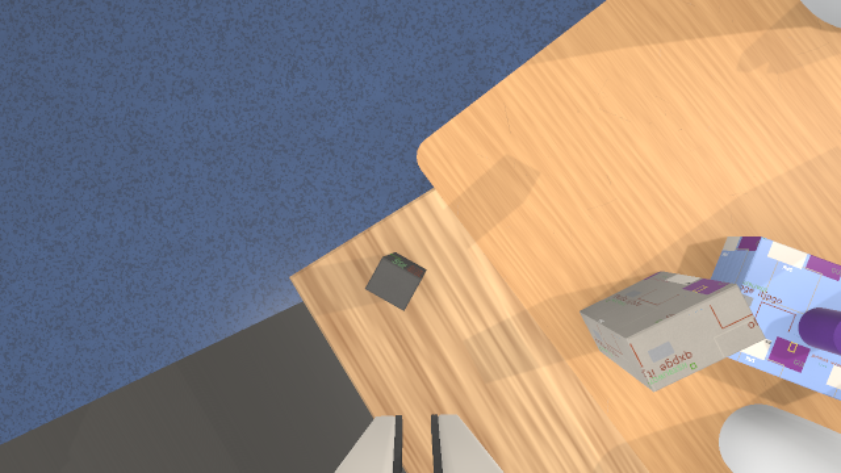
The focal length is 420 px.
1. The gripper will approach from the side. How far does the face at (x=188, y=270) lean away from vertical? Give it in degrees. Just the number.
90
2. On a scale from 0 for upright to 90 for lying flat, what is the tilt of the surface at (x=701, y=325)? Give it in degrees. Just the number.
90
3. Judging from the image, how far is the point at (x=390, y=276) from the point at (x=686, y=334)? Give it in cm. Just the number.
14
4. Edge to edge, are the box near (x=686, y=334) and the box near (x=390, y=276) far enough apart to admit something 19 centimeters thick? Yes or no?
no
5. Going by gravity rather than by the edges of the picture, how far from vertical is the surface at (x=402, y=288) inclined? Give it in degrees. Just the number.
90
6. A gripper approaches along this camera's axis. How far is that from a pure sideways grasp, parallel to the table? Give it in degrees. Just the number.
87
